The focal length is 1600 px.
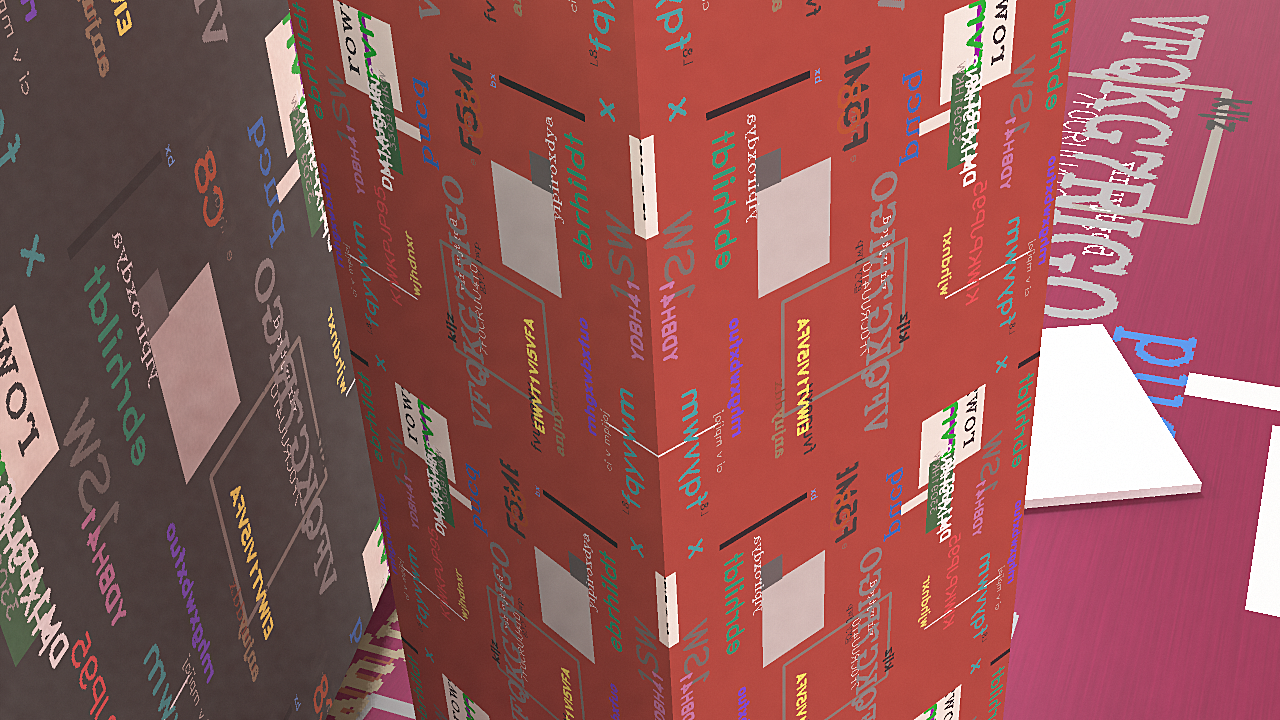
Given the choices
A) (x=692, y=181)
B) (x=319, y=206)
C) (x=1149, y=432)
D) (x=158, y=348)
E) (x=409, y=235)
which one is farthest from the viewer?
(x=1149, y=432)

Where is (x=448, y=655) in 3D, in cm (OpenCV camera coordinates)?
(-3.0, 4.6, 24.8)

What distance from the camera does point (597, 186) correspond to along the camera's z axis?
16.4 centimetres

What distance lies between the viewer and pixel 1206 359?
0.411 metres

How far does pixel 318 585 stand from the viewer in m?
0.311

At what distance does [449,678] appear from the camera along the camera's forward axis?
25.1cm

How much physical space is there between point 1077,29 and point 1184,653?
0.336 metres

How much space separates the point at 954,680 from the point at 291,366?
131 mm

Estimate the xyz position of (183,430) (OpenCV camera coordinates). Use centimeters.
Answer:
(-7.1, 1.1, 25.0)

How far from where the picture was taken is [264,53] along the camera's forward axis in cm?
27.3

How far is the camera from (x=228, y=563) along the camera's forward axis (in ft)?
0.882

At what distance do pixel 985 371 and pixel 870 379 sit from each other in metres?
0.025

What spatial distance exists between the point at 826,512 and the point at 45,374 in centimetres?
10.3

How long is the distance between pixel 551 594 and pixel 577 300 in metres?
0.051

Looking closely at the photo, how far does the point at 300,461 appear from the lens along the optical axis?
29.9cm

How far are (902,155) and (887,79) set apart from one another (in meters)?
0.011

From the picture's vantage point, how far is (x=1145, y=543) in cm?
35.2

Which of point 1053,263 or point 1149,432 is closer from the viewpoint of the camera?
point 1149,432

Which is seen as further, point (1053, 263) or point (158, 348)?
point (1053, 263)

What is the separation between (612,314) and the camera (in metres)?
0.171

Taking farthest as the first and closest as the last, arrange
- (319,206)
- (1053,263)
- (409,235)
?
(1053,263)
(319,206)
(409,235)

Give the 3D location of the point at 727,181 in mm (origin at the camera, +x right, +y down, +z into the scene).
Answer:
(9, -18, 165)
